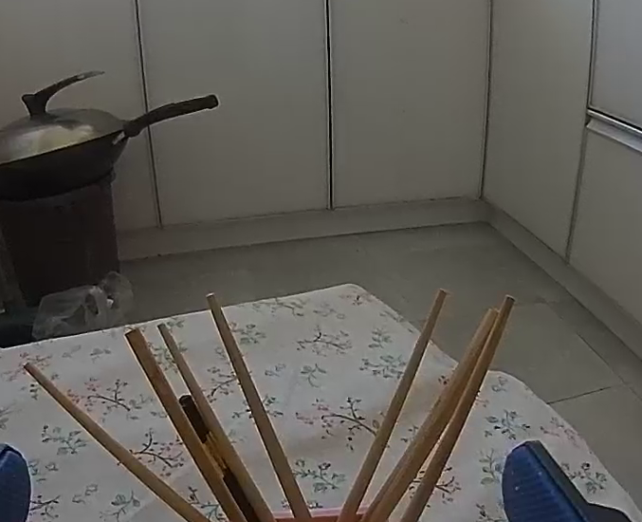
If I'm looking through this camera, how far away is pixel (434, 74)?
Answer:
Approx. 130.5 cm.
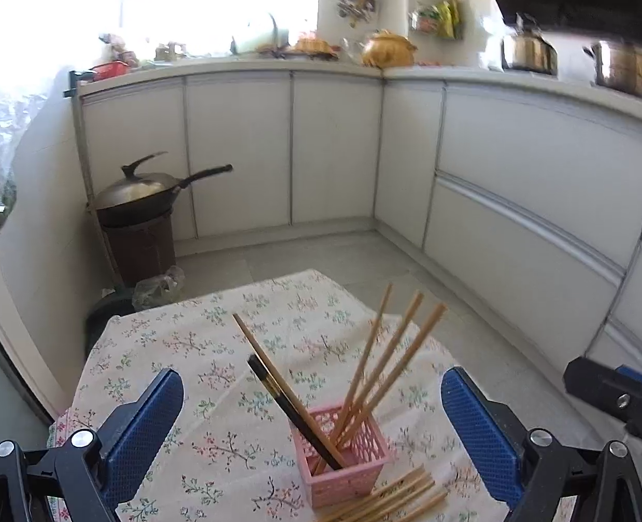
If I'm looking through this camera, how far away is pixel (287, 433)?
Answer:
Approx. 35.1 cm.
